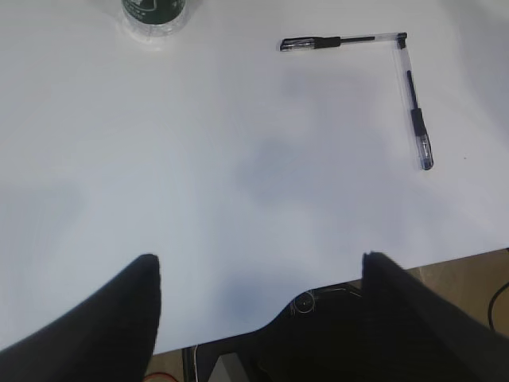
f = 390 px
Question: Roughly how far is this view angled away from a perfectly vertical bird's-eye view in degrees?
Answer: 15°

